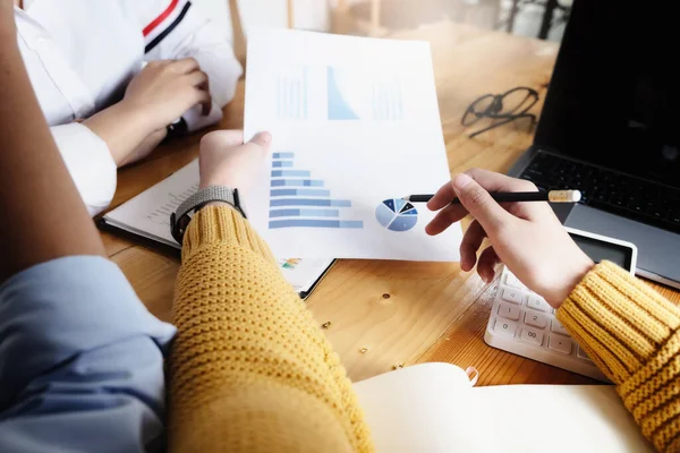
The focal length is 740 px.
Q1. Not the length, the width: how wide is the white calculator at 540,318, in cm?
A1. 15.0 cm.

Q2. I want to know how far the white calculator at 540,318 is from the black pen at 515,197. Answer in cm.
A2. 12.5 cm.

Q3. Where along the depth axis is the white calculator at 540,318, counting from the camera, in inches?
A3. 28.6 in.

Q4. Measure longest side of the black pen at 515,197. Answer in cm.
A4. 17.3 cm.

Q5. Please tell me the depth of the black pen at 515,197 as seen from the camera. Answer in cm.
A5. 75.7 cm.

